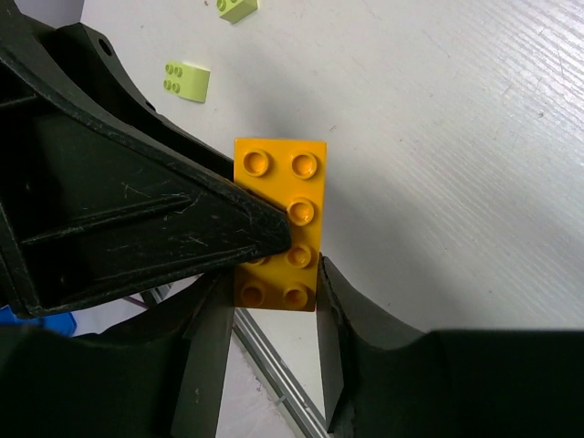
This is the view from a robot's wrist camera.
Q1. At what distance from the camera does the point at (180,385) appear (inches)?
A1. Around 2.7 in.

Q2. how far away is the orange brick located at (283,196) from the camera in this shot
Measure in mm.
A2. The camera is 126 mm from the orange brick located at (283,196).

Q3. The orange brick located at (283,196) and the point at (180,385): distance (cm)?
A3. Best guess: 7.3 cm.

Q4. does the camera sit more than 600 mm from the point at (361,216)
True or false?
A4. False.

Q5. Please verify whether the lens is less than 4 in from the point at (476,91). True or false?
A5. False.

